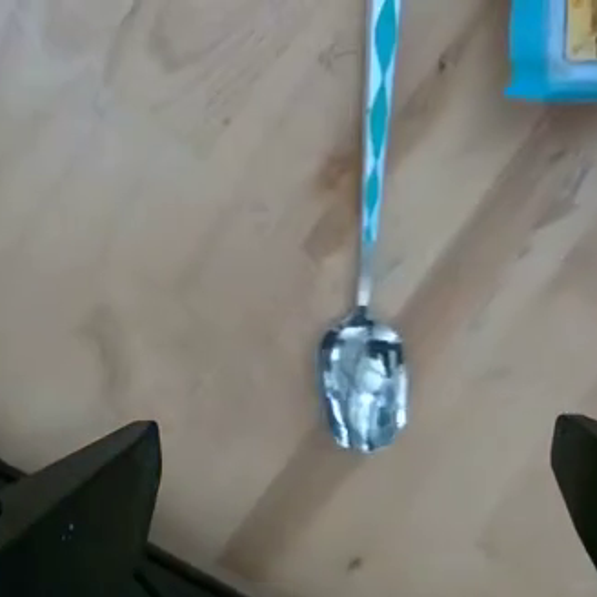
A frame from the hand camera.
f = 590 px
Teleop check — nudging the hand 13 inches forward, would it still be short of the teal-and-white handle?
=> no
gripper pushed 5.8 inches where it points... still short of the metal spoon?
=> no
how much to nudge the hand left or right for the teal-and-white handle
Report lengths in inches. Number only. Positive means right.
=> +0.7
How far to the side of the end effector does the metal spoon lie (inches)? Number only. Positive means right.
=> +0.5
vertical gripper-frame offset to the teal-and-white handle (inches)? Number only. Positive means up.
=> +2.1
